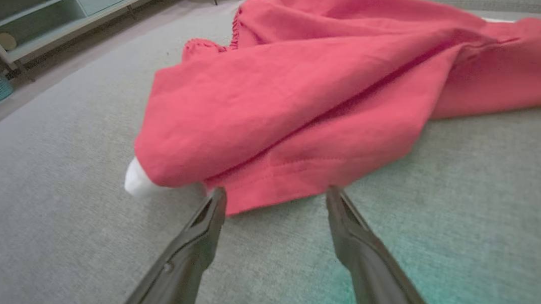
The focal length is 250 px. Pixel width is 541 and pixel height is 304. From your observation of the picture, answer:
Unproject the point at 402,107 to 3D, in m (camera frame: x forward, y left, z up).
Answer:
(0.121, -0.065, 0.022)

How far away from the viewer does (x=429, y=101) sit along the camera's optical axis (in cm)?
11.9

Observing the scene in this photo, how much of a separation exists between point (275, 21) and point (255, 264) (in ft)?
0.519

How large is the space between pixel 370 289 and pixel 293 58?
0.372ft

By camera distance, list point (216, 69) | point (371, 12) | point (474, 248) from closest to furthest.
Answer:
point (474, 248) → point (216, 69) → point (371, 12)

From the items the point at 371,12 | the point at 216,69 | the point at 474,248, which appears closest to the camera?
the point at 474,248

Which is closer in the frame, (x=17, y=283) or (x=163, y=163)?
(x=163, y=163)

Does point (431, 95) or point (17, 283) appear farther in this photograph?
point (17, 283)

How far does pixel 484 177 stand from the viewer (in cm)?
12.8

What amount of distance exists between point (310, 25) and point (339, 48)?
45 millimetres

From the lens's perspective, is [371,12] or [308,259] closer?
[308,259]

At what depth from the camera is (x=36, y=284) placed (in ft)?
0.509

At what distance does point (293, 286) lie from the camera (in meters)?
0.116

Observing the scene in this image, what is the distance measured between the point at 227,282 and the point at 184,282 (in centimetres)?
6.4

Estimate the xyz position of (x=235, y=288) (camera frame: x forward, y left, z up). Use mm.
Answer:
(122, 17, -67)

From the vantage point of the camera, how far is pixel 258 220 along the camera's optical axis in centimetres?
14.1

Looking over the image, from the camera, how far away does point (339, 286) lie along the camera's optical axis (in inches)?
4.38

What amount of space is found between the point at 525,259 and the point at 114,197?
0.234 m

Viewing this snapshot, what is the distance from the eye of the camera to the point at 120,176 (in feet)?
0.623

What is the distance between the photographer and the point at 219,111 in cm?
12.5

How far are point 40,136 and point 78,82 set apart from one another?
14.3 cm

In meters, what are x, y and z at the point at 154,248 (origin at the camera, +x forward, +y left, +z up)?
(0.146, 0.068, -0.057)

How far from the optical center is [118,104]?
27.7cm
